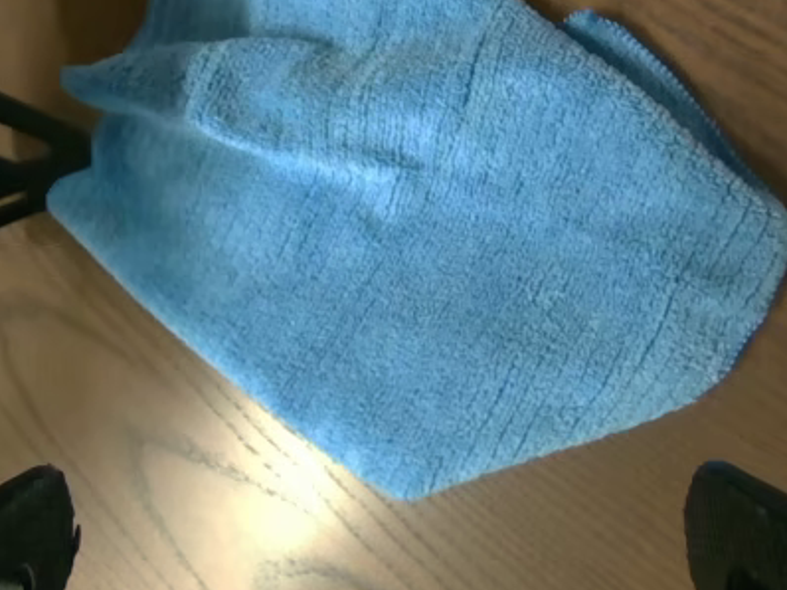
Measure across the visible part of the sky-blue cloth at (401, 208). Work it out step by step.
Real span ≈ 19.6 cm
Edge pixels: (261, 399), (541, 18)
Span in pixels = √((541 − 261)² + (399 − 18)²) = 473 px
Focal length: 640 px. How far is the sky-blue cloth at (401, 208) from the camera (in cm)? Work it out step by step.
Depth = focal length × real span ÷ span in pixels = 640 × 19.6 ÷ 473 = 26.5 cm
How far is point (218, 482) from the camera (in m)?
0.32
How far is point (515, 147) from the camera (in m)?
0.25
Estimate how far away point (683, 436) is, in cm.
24.5
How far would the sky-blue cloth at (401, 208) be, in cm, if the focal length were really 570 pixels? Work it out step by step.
Depth = focal length × real span ÷ span in pixels = 570 × 19.6 ÷ 473 = 23.6 cm
